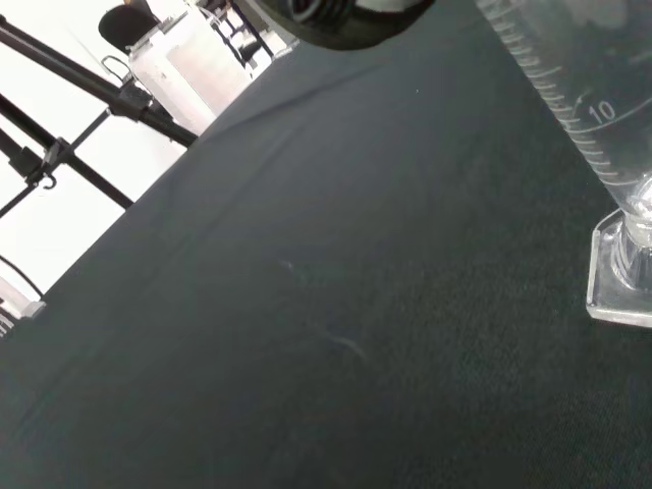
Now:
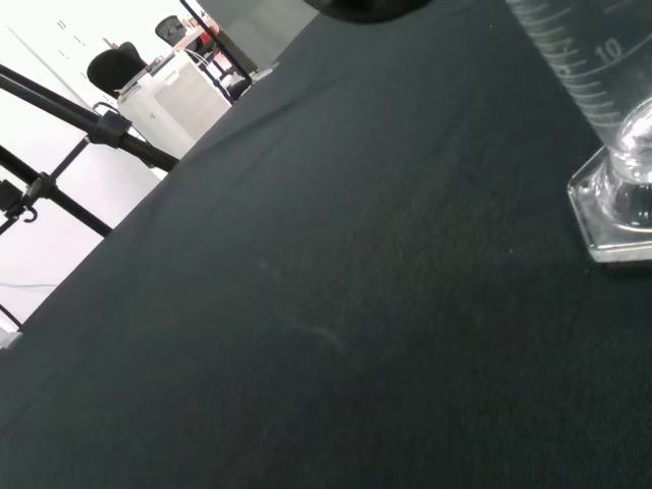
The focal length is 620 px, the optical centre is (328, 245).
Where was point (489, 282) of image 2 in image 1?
[504, 315]
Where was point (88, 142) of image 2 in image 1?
[109, 114]
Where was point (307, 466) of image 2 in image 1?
[334, 469]
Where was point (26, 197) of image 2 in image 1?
[46, 164]
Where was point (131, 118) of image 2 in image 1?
[144, 78]
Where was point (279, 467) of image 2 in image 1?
[309, 467]
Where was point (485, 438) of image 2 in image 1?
[496, 463]
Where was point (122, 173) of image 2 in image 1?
[132, 132]
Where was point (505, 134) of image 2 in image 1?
[524, 165]
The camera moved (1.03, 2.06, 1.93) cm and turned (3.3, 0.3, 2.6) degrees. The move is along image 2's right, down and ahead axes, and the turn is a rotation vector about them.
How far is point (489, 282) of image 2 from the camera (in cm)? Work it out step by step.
Match in image 1: (504, 315)
Lens distortion: small
With the camera's turn undone = (504, 315) rotated by (-3.3, -0.3, -2.6) degrees = (506, 343)
Shift in y = 343 - 282 = 61 px
Pixels from centre = 343 - 245 = 98 px
Depth = (focal length · move down - pixels from centre · move ahead) / shift = (620 · 2.06 - 98 · 1.93) / 61 = (1277.2 - 189.14) / 61 = 1088.06 / 61 = 17.8 cm
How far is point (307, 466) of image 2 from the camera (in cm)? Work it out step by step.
Match in image 1: (334, 469)
Lens distortion: small
With the camera's turn undone = (334, 469) rotated by (-3.3, -0.3, -2.6) degrees = (342, 510)
Shift in y = 510 - 466 = 44 px
Pixels from centre = 510 - 245 = 265 px
Depth = (focal length · move down - pixels from centre · move ahead) / shift = (620 · 2.06 - 265 · 1.93) / 44 = (1277.2 - 511.45) / 44 = 765.75 / 44 = 17.4 cm
